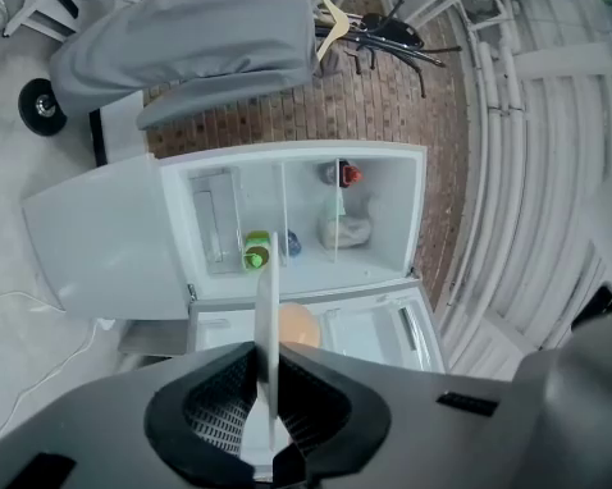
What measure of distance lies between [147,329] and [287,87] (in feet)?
4.58

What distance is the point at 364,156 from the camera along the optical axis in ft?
1.90

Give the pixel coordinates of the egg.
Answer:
(300, 325)

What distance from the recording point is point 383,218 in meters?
0.80

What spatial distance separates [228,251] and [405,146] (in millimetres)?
687

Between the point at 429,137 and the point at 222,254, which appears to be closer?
the point at 222,254

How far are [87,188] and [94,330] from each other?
2.580 feet

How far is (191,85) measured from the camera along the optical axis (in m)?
0.42

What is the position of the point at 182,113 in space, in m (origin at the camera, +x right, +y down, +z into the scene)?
(-0.357, -0.413, 0.448)

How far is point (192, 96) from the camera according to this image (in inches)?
17.22

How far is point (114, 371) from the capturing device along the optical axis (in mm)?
616

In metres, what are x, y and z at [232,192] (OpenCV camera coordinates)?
(-0.239, -0.175, 0.598)

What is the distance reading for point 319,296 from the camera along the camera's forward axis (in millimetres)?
581

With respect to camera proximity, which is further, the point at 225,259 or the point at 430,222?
the point at 430,222

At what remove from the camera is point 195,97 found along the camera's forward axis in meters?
0.44

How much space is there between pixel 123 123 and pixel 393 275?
1471mm

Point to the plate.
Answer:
(268, 304)

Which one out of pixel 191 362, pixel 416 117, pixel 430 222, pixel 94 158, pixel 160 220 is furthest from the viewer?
pixel 430 222

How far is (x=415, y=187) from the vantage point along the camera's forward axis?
0.61 meters
